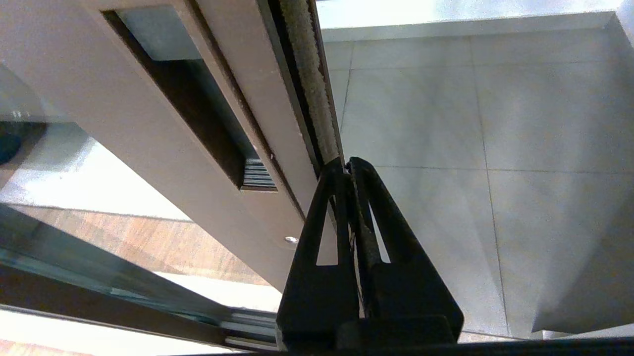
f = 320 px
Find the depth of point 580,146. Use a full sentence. From the viewpoint of this photo, point 580,146 is 1.21 m away.
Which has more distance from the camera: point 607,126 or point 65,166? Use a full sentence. For point 65,166 versus point 607,126, the deeper object is point 65,166.
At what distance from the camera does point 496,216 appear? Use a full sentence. The distance from the camera to point 496,216 is 1.15 m.
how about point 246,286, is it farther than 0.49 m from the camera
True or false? True
